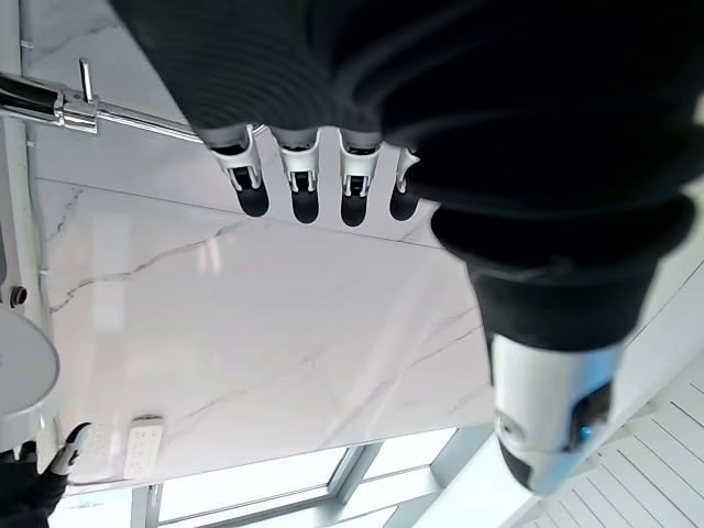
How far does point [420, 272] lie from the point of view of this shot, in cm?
It's roughly 85.9cm from the lens.
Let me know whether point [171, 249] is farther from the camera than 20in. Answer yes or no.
yes
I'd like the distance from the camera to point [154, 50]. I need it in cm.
Close to 6.8cm.
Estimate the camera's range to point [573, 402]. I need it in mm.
That's 73mm.
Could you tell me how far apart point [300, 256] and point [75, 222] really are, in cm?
approx 35.7cm
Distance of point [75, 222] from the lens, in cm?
Its depth is about 52.2cm.
